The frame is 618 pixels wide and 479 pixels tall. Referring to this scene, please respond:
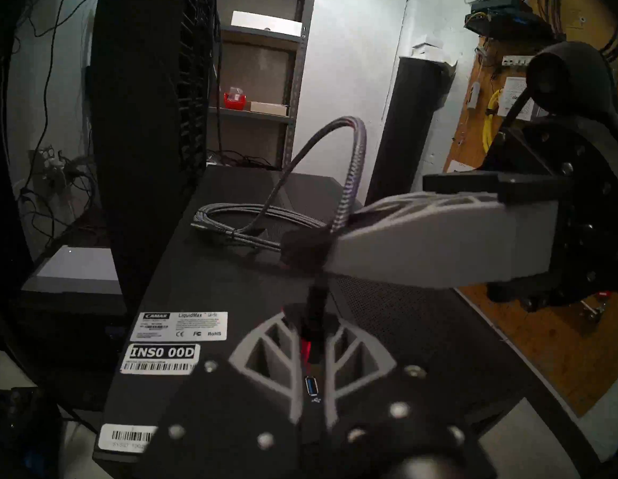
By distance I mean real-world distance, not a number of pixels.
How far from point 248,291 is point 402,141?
1.559 metres

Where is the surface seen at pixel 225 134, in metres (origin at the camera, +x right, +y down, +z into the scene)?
(-0.503, -0.634, 1.531)

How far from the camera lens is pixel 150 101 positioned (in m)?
0.346

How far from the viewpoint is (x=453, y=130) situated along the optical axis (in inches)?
53.48

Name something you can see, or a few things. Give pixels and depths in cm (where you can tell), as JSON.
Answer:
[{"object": "cable", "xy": [354, 175]}, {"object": "blue port", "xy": [311, 387], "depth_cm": 16.5}, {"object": "workstation", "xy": [203, 278], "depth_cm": 24.7}]

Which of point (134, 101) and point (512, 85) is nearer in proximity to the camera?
point (134, 101)

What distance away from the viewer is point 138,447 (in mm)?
111

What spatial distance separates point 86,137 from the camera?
129.6cm

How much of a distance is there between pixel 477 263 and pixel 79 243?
1.131 m

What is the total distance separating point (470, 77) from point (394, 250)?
1.589 meters

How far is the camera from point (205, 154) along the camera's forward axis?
0.682 m

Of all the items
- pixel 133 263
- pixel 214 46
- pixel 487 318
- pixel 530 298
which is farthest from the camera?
pixel 487 318

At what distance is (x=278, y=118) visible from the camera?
51.17 inches

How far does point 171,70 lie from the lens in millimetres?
333

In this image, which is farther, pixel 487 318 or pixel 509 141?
pixel 487 318

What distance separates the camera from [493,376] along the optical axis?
0.615ft

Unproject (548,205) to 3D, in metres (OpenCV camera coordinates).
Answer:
(0.075, -0.011, 0.069)

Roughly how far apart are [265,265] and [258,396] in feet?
0.741
